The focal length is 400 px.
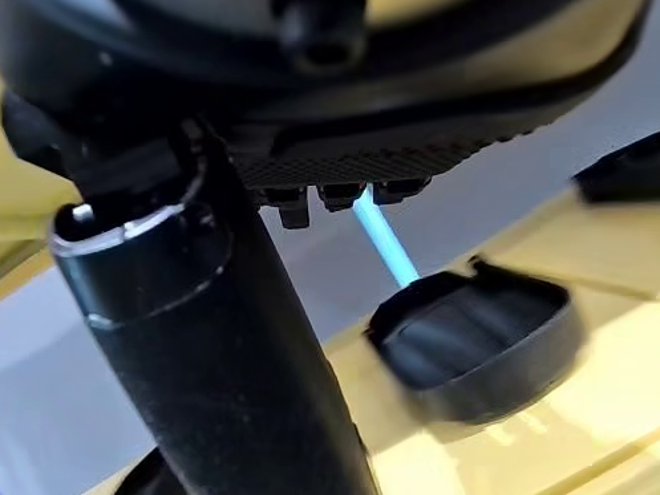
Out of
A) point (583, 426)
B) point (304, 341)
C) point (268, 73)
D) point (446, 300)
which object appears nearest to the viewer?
point (268, 73)

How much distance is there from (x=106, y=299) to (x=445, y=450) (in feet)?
0.904

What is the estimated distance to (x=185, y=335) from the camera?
0.061 metres

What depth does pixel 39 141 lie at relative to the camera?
0.060 metres

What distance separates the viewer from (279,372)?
69mm

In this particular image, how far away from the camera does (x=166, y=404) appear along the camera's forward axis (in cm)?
6.5

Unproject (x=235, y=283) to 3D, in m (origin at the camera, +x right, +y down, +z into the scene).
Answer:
(-0.015, 0.006, 0.064)

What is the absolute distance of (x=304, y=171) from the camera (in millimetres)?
81

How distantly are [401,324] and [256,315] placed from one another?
42.9cm

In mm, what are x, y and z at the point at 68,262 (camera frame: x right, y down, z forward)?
(-40, 2, 58)

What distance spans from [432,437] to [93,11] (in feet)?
1.024

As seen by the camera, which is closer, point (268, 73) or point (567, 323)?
point (268, 73)

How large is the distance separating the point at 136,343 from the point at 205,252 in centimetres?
1.9

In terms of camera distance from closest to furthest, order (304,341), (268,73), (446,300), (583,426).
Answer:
(268,73) → (304,341) → (583,426) → (446,300)

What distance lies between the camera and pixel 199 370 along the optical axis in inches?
2.50

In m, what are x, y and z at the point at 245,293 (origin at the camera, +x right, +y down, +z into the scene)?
(-0.014, 0.008, 0.065)

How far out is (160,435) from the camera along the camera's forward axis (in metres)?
0.068

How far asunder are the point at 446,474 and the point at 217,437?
0.235 meters

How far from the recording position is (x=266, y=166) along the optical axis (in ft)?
0.249

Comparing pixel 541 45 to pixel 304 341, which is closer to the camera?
pixel 541 45

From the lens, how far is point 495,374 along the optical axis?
267 mm

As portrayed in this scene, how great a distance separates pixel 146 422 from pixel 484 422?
263 millimetres

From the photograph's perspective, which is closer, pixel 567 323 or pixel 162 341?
pixel 162 341
